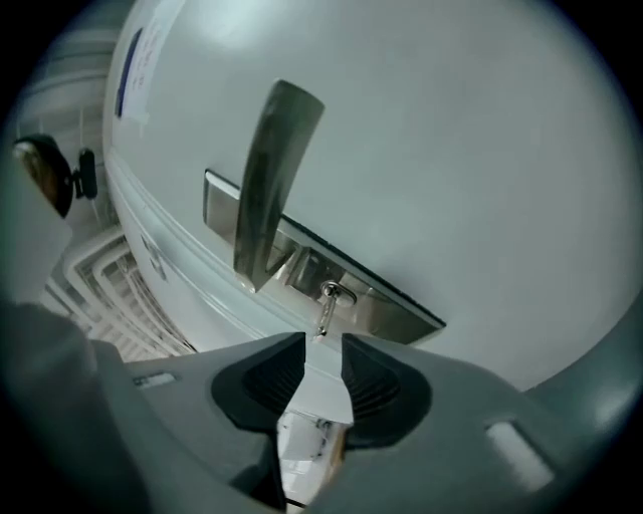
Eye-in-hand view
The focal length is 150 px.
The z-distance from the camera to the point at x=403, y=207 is 103 millimeters.
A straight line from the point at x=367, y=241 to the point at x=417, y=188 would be 57 millimeters long.
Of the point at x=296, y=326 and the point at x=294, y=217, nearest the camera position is the point at x=294, y=217.
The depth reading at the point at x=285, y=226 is 135 millimeters.
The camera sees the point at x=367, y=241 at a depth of 127 millimeters.
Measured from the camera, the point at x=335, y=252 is 137 millimeters away.
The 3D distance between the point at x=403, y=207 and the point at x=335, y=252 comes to 68 millimeters.
